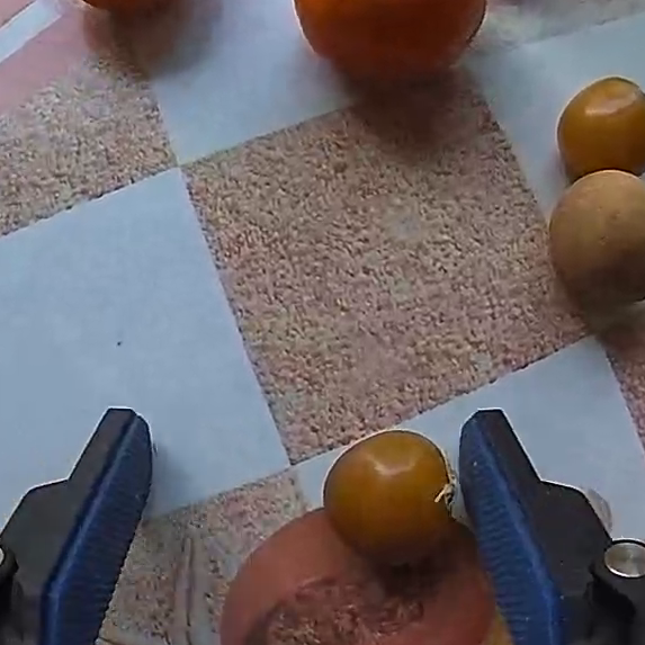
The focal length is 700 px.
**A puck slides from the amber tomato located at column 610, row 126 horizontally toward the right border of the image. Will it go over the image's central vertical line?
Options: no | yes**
no

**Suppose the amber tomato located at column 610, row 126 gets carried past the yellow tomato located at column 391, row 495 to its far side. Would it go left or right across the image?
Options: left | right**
left

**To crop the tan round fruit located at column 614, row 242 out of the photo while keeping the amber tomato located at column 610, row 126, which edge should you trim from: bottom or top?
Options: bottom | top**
bottom

